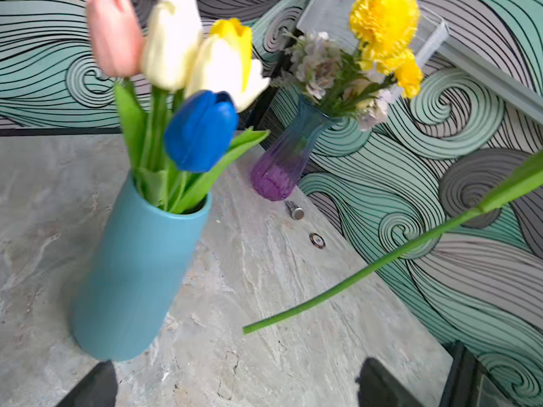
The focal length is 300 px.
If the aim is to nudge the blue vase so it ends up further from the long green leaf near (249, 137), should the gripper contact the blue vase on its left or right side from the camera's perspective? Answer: right
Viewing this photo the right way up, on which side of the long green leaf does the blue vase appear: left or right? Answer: left
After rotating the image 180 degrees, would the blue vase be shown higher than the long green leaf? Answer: yes
